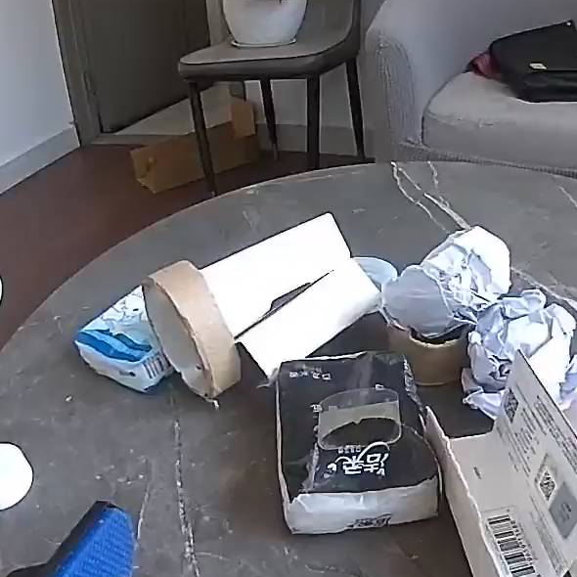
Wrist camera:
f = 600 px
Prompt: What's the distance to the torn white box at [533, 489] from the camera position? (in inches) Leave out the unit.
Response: 7.8

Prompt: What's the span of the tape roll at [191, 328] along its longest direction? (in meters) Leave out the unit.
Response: 0.058

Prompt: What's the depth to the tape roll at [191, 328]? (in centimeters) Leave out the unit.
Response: 23.2

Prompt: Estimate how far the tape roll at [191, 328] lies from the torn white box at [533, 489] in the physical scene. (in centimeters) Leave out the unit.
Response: 14.4

